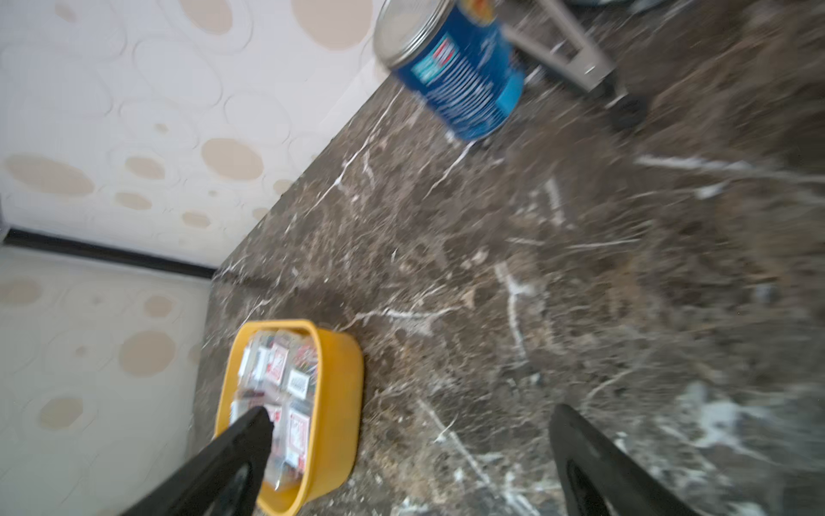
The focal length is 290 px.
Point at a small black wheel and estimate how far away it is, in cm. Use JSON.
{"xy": [628, 112], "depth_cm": 19.4}
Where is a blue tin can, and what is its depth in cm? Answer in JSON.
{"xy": [439, 41], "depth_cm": 19.8}
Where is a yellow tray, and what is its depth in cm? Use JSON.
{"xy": [336, 413], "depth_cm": 27.5}
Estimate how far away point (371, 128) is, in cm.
42.5
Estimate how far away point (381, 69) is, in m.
0.456
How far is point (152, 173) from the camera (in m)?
0.562
